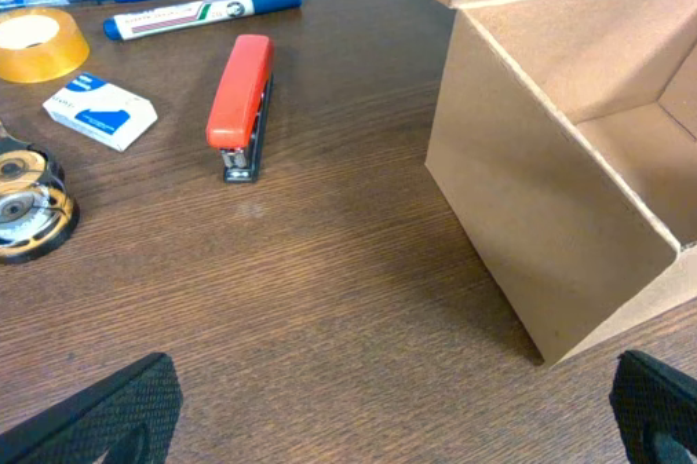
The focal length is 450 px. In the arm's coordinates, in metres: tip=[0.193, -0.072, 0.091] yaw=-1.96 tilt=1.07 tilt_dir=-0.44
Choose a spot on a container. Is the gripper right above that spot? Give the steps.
Container: pixel (553, 203)
Where the gripper would land: (374, 448)
Error right in the picture ≈ 0.060 m
Error up in the picture ≈ 0.073 m
Picture right, in the arm's axes = (cos(yaw), sin(yaw)) = (cos(-1.96), sin(-1.96)) = (-0.379, -0.925)
Picture up, in the arm's axes = (-sin(yaw), cos(yaw)) = (0.925, -0.379)
Move = error right · picture right + error up · picture up = 0.060 · (-0.379, -0.925) + 0.073 · (0.925, -0.379) = (0.045, -0.083) m
Goal = tip + move = (0.193, -0.072) + (0.045, -0.083) = (0.238, -0.155) m
Length of the move = √(0.045² + (-0.083)²) = 0.094 m
Lined up (within 0.02 m)? 0.094 ≥ 0.02, so no
